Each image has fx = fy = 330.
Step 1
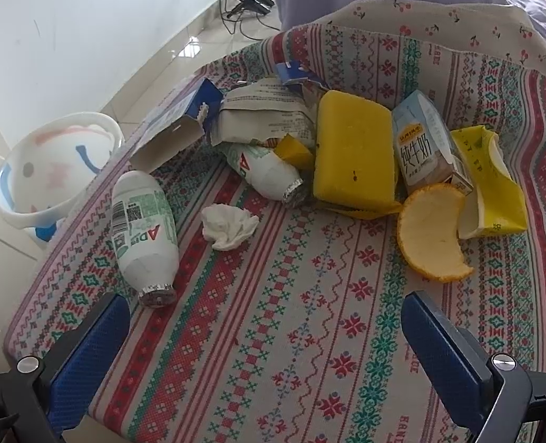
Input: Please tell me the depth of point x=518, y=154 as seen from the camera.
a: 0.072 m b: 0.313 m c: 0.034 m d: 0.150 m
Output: b: 0.313 m
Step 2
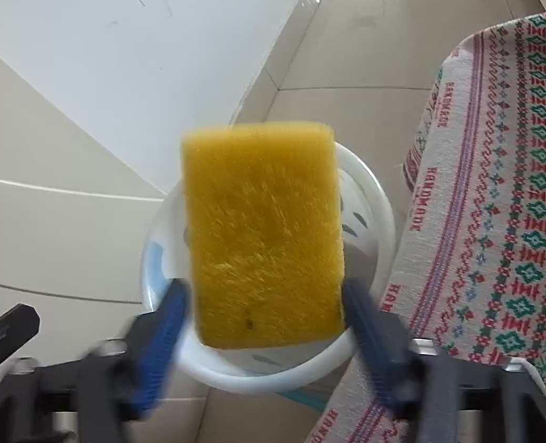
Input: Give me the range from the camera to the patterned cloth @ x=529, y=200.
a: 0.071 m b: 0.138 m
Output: b: 0.138 m
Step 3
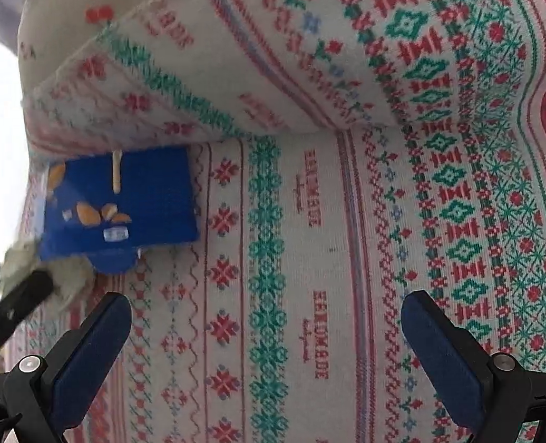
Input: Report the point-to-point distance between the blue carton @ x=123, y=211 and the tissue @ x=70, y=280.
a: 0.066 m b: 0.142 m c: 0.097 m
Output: a: 0.066 m
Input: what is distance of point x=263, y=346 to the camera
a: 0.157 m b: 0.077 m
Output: a: 0.157 m
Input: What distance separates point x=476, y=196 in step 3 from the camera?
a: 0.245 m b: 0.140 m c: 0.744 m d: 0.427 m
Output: b: 0.140 m
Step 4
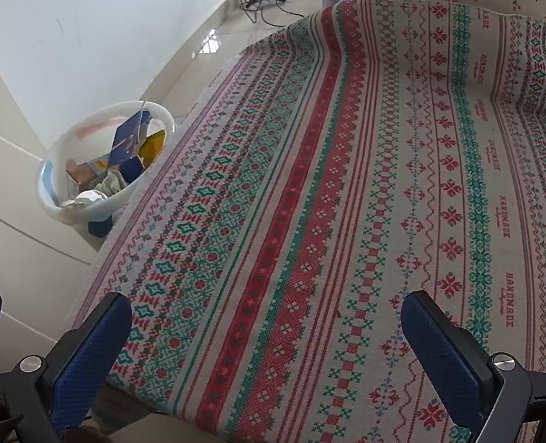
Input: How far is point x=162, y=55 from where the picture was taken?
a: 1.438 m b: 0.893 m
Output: b: 0.893 m
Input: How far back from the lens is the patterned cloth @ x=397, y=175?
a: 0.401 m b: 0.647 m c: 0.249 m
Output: c: 0.249 m
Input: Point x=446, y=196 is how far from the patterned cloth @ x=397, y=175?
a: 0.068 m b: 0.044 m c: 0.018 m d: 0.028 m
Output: b: 0.044 m
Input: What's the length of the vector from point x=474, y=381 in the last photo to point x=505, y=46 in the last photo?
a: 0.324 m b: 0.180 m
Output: a: 0.324 m
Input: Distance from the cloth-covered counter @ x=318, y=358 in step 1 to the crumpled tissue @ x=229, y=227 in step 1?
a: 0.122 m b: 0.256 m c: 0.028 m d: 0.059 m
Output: a: 0.122 m
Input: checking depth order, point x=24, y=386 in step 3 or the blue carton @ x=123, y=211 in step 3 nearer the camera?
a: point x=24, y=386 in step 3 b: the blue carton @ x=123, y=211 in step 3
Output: a: point x=24, y=386 in step 3
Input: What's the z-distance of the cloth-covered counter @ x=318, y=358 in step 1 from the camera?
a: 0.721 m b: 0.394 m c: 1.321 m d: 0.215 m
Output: d: 0.215 m
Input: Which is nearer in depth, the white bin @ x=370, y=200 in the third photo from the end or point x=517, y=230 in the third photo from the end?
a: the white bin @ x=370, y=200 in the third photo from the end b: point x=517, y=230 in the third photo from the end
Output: b: point x=517, y=230 in the third photo from the end
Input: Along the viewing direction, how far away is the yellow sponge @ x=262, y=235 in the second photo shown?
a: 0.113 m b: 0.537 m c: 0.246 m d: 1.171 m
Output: a: 0.113 m
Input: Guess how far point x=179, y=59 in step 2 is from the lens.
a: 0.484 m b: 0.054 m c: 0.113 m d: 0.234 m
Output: a: 0.484 m
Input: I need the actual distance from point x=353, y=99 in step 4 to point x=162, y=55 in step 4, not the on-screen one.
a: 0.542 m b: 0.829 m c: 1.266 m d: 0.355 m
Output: b: 0.829 m
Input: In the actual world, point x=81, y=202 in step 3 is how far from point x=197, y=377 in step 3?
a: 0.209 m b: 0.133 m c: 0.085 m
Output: b: 0.133 m
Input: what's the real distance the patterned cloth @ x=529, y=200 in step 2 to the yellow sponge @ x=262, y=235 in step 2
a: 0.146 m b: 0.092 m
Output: a: 0.146 m
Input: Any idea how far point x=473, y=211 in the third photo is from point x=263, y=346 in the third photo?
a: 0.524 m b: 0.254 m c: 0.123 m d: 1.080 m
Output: c: 0.123 m
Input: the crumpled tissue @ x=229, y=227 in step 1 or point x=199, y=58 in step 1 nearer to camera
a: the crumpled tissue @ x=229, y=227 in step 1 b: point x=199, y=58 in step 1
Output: a: the crumpled tissue @ x=229, y=227 in step 1
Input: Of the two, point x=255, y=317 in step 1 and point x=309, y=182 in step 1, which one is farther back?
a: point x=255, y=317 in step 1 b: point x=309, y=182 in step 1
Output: b: point x=309, y=182 in step 1
